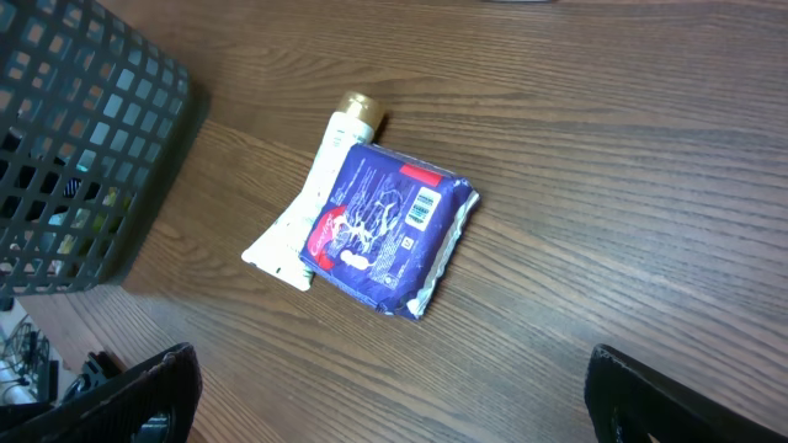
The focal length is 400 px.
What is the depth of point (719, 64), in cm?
30.3
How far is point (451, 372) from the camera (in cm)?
34.4
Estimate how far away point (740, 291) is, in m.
0.268
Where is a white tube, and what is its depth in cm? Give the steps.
Pixel: (272, 254)
Endpoints: (273, 276), (366, 98)
Span in pixels = sqrt((366 - 273)^2 + (276 - 98)^2) = 201 px
Actual span: about 20.8 cm
Distance = focal length * actual span / span in pixels = 400 * 20.8 / 201 = 41.4 cm
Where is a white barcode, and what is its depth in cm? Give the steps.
Pixel: (427, 197)
Endpoints: (414, 226), (431, 191)
Span in pixels = sqrt((431 - 414)^2 + (226 - 191)^2) = 39 px
Actual span: about 3.2 cm
Distance = focal length * actual span / span in pixels = 400 * 3.2 / 39 = 32.8 cm
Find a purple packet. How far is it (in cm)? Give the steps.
Pixel: (387, 229)
Endpoints: (355, 296), (420, 161)
Span in pixels = sqrt((420 - 355)^2 + (296 - 161)^2) = 150 px
Actual span: about 12.8 cm
Distance = focal length * actual span / span in pixels = 400 * 12.8 / 150 = 34.1 cm
